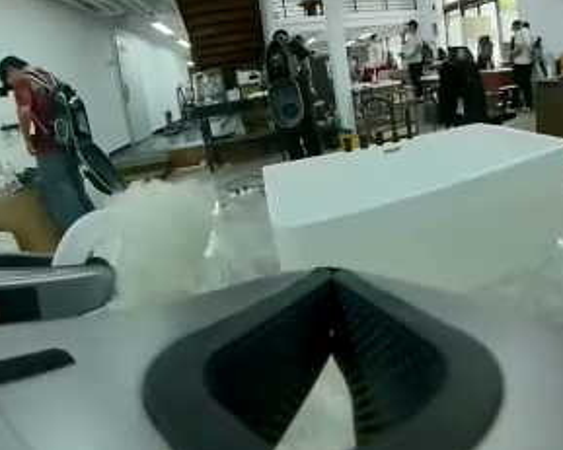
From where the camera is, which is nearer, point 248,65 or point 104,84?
point 104,84

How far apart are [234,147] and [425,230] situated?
3.222 m

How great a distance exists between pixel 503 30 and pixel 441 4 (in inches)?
52.08

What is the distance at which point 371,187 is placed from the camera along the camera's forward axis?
3.484 ft

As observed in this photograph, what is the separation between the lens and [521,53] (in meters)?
3.143

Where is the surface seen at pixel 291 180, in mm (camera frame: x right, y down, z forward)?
(41, -196, 1309)

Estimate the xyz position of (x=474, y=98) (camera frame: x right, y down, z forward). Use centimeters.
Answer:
(161.6, -98.0, 195.9)

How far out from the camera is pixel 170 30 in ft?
14.523

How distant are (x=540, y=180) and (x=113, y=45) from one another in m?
5.652

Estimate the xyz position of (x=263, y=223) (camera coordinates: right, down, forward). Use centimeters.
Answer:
(-12.8, -1.2, 220.5)

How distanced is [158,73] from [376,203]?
5862mm

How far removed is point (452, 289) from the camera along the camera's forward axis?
1.176 meters

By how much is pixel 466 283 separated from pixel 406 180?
1.850 ft

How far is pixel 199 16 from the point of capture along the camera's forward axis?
3836mm

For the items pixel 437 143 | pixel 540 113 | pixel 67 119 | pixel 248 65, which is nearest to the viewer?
pixel 437 143

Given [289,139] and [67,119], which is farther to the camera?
[289,139]

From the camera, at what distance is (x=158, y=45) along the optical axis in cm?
494.8

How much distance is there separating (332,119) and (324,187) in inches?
119.16

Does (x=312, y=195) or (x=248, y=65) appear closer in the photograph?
(x=312, y=195)

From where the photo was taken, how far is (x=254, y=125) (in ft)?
12.527

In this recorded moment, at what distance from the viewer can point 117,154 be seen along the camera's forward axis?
13.737 ft

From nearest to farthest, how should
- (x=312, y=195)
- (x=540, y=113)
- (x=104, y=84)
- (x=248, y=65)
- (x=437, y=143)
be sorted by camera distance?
(x=312, y=195) < (x=437, y=143) < (x=540, y=113) < (x=104, y=84) < (x=248, y=65)

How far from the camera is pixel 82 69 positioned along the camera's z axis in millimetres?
3326
